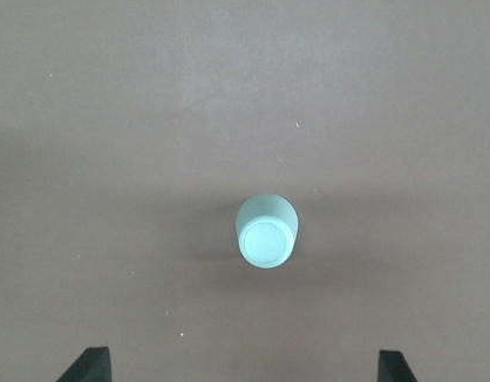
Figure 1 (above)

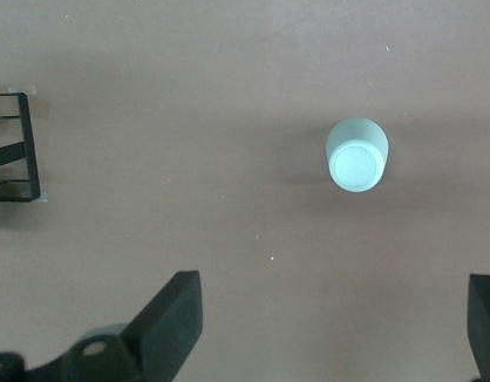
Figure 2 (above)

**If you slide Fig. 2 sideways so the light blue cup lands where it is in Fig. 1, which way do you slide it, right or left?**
Left.

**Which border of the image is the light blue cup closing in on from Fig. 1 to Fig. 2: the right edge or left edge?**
Right edge.

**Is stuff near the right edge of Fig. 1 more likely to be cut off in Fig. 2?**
Yes.

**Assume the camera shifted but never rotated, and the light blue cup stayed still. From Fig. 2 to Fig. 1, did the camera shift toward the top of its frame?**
Yes.

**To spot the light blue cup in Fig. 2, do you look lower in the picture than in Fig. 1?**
No.

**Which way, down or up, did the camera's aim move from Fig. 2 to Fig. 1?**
Up.

